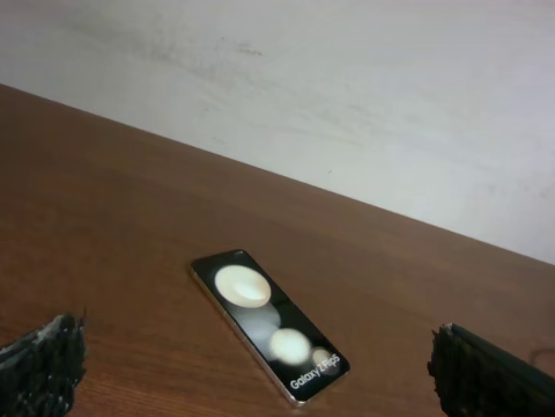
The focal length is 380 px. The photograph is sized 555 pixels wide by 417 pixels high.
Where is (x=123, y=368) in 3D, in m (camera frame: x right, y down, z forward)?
(-0.108, 0.112, 0.258)

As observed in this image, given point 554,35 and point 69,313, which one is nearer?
point 69,313

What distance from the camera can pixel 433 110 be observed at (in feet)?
1.89

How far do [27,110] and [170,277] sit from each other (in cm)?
37.6

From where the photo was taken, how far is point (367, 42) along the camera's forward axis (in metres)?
0.53

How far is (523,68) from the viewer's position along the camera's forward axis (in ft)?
1.79

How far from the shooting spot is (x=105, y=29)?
1.741 feet

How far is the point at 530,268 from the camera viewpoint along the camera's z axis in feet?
2.16

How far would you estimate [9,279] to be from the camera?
28.4 cm

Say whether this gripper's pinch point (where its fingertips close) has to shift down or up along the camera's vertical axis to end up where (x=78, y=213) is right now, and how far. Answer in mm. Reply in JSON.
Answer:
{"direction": "up", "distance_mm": 29}

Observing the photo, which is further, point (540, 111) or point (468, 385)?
point (540, 111)

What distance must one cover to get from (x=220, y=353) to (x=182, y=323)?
0.133 feet

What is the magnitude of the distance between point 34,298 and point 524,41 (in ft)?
2.16

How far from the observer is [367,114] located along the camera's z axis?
1.909ft

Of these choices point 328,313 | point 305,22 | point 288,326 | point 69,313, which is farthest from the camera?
point 305,22

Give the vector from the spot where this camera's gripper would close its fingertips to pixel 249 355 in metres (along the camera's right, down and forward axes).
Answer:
(-0.019, 0.086, 0.210)

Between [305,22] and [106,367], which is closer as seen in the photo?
[106,367]

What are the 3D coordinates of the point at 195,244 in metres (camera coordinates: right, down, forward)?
(-0.088, 0.039, 0.402)

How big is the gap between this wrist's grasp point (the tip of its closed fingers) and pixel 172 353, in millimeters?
214

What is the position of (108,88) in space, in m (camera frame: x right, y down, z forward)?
(-0.262, -0.185, 0.569)

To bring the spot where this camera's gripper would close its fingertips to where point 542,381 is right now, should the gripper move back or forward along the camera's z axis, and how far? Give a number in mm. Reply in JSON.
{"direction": "back", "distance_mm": 28}

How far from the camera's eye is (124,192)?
1.436 ft

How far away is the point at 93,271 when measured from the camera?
32.1 cm

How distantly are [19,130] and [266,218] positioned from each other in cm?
34.2

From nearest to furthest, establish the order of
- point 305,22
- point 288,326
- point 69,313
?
point 69,313, point 288,326, point 305,22

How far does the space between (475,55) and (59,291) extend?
0.59m

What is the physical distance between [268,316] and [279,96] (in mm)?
355
